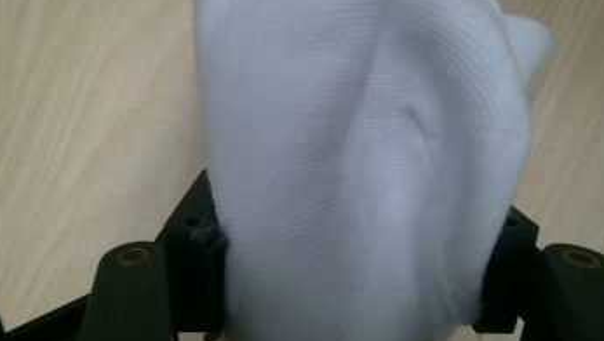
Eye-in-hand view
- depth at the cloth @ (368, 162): 3.0 in.
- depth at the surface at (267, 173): 3.0 in.
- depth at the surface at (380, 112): 2.9 in.
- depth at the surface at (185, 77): 4.7 in.
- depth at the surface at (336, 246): 3.0 in.
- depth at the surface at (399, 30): 2.8 in.
